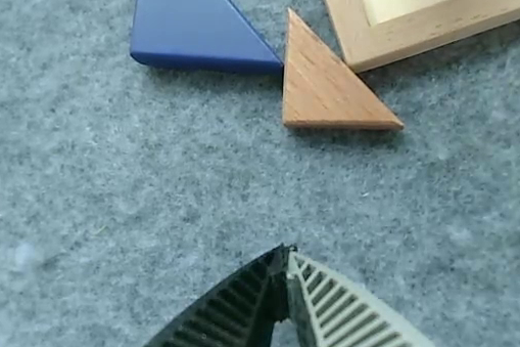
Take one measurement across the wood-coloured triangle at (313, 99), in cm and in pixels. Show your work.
Physical span ~ 2.3 cm
Edges: (287, 126), (347, 67)
Span in pixels = sqrt((347 - 287)**2 + (126 - 67)**2) = 84 px
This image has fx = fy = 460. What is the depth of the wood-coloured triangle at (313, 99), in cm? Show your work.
Depth = focal length * physical span / span in pixels = 460 * 2.3 / 84 = 12.6 cm
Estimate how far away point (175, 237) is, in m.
0.14
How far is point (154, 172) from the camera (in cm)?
14.4
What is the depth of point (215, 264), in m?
0.14
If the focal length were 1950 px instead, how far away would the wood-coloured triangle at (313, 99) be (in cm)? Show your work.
Depth = focal length * physical span / span in pixels = 1950 * 2.3 / 84 = 53.4 cm
